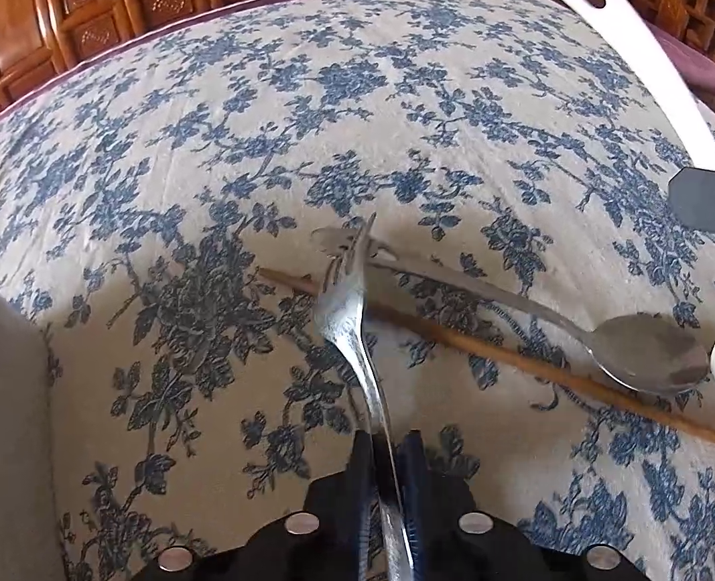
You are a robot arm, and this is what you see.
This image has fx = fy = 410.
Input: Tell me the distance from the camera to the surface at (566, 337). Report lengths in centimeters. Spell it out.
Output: fourteen centimetres
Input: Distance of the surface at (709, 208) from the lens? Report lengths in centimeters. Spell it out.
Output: eight centimetres
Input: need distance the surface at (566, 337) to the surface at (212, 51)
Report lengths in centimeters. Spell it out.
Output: thirty-nine centimetres
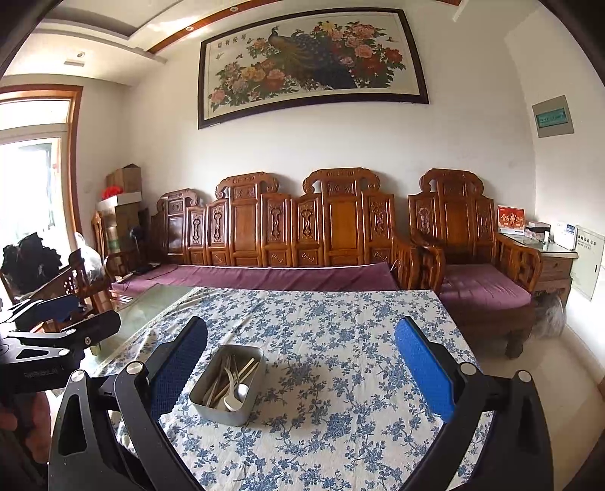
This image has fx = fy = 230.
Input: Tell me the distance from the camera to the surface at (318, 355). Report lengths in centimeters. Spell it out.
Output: fifty-seven centimetres
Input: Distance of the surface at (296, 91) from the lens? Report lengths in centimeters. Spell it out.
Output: one hundred thirty-nine centimetres
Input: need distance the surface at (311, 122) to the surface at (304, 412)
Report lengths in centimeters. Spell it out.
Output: one hundred sixty-five centimetres
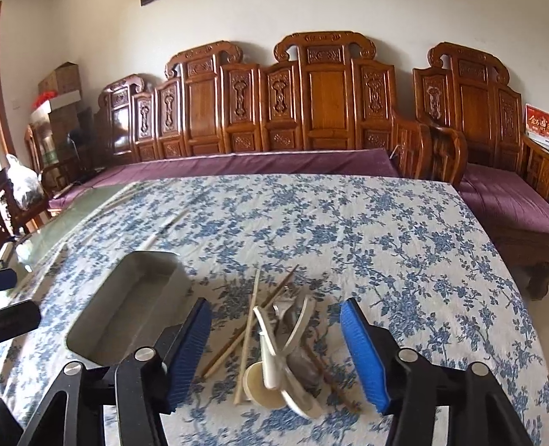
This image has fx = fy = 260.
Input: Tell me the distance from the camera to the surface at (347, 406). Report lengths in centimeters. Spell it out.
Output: twenty-one centimetres
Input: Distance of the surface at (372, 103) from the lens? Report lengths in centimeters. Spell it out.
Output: one hundred fourteen centimetres
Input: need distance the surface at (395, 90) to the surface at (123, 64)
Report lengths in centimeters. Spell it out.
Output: one hundred seventy-seven centimetres
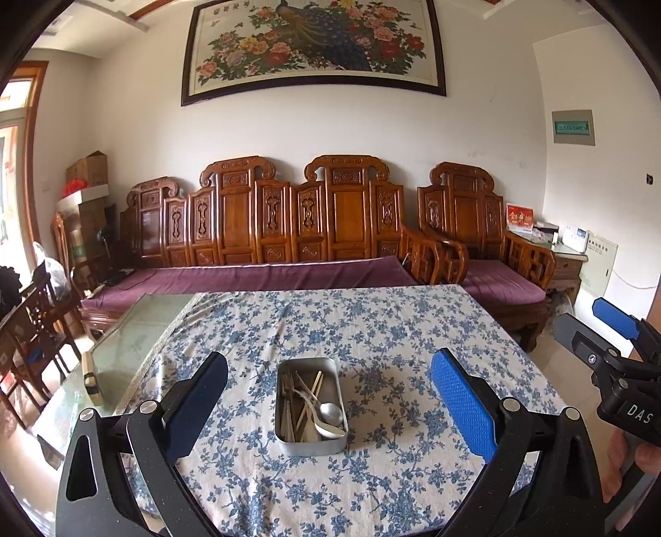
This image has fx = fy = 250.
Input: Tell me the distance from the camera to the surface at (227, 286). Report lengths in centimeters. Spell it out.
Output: one hundred twenty-three centimetres
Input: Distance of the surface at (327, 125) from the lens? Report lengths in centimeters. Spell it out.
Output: one hundred thirty-seven centimetres
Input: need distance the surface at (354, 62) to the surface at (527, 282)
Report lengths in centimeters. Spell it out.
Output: one hundred seventy-two centimetres
